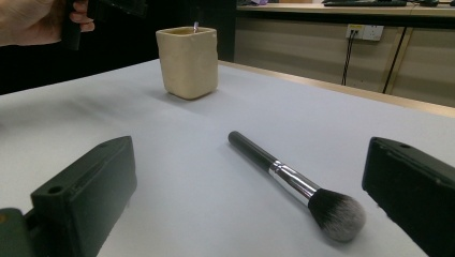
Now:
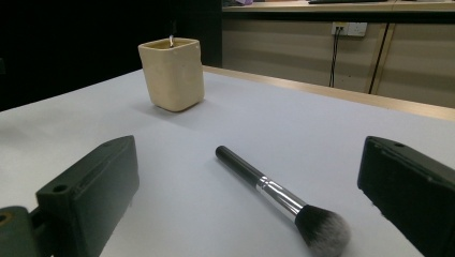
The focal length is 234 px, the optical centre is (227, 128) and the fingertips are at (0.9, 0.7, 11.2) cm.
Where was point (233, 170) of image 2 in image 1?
[245, 155]
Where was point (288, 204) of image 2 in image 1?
[302, 188]
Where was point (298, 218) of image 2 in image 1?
[312, 201]
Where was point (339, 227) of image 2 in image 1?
[355, 209]
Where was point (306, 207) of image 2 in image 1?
[320, 190]
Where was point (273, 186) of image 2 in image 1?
[286, 170]
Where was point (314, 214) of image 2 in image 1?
[329, 197]
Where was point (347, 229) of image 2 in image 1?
[362, 212]
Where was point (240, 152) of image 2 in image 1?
[253, 139]
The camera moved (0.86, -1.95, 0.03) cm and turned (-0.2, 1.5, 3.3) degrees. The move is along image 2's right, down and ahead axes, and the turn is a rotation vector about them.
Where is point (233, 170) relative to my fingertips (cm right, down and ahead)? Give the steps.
Match in image 1: (245, 155)
Lens distortion: small
Corrected for the turn = (245, 155) rotated by (0.2, -1.5, -3.3) degrees = (240, 153)
Shift in y = 153 − 170 = -17 px
Pixels from centre = 153 − 128 = 25 px
Depth = (focal length × move down − pixels from centre × move ahead) ÷ shift = (234 × (-1.95) − 25 × 0.03) ÷ (-17) = (-456.3 − 0.75) ÷ (-17) = -457.05 ÷ (-17) = 26.9 cm
Right of the camera = (x − centre x) × depth ÷ focal length = (233 − 227) × 26.9 ÷ 234 = 0.7 cm
Down from the camera = (y − centre y) × depth ÷ focal length = (170 − 128) × 26.9 ÷ 234 = 4.8 cm
Offset = (right, down, depth) − fingertips = (0.7, 4.8, 26.9) − (0.9, 0.7, 11.2) = (-0.2, 4.1, 15.7) cm
Is that point where the fingertips would close? no
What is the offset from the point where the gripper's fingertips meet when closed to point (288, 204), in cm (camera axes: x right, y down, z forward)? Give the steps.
Match in image 1: (302, 188)
Lens distortion: small
Corrected for the turn = (302, 188) rotated by (0.2, -1.5, -3.3) degrees = (299, 182)
Shift in y = 182 − 204 = -22 px
Pixels from centre = 182 − 128 = 54 px
Depth = (focal length × move down − pixels from centre × move ahead) ÷ shift = (234 × (-1.95) − 54 × 0.03) ÷ (-22) = (-456.3 − 1.62) ÷ (-22) = -457.92 ÷ (-22) = 20.8 cm
Right of the camera = (x − centre x) × depth ÷ focal length = (288 − 227) × 20.8 ÷ 234 = 5.4 cm
Down from the camera = (y − centre y) × depth ÷ focal length = (204 − 128) × 20.8 ÷ 234 = 6.8 cm
Offset = (right, down, depth) − fingertips = (5.4, 6.8, 20.8) − (0.9, 0.7, 11.2) = (4.5, 6.1, 9.6) cm
Is that point where the fingertips would close? no
